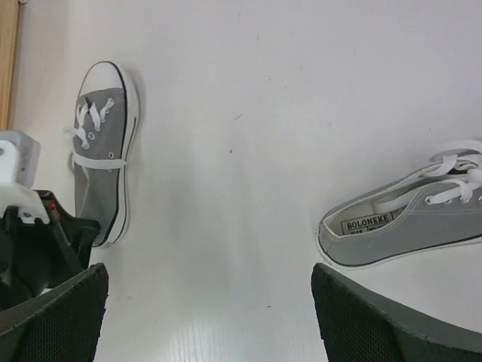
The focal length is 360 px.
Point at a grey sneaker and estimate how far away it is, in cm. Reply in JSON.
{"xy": [106, 110], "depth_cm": 46.4}
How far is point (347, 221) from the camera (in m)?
0.362
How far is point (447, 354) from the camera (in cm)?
6.2
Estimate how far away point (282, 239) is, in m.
0.394
